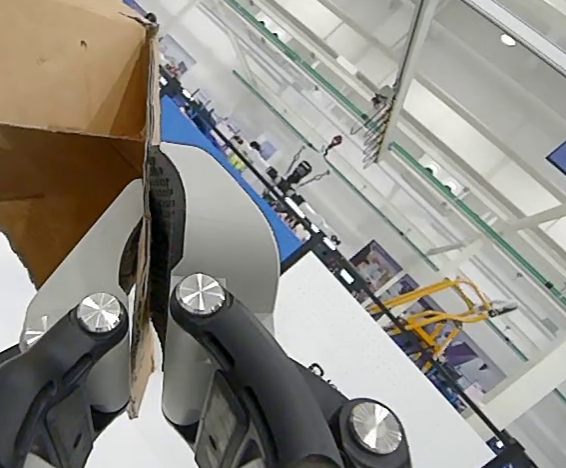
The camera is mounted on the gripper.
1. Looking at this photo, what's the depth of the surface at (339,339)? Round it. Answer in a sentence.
Looking through the camera, the surface at (339,339) is about 2.9 m away.
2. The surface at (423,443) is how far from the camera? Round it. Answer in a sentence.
The distance between the camera and the surface at (423,443) comes out to 2.8 m.
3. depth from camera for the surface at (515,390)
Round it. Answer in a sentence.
Along the camera's viewing axis, the surface at (515,390) is 3.2 m out.
